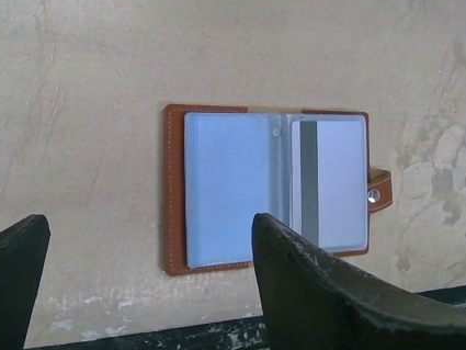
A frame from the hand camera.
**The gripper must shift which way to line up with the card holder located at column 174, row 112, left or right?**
Right.

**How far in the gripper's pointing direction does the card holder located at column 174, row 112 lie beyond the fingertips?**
About 111 millimetres.

